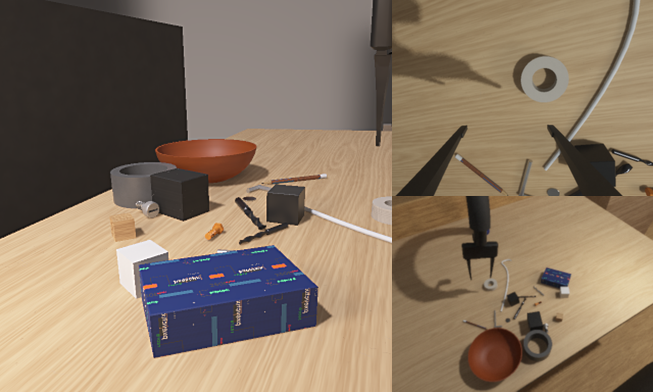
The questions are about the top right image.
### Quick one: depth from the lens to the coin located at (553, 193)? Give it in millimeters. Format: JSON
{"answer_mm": 289}

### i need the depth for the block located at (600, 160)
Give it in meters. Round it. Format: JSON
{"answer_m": 0.22}

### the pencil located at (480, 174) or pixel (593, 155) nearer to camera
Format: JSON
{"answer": "pixel (593, 155)"}

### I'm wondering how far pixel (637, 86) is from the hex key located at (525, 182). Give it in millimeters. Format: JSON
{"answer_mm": 223}

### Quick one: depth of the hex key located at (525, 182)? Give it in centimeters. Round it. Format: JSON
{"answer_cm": 28}

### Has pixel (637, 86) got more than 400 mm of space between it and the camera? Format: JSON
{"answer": false}

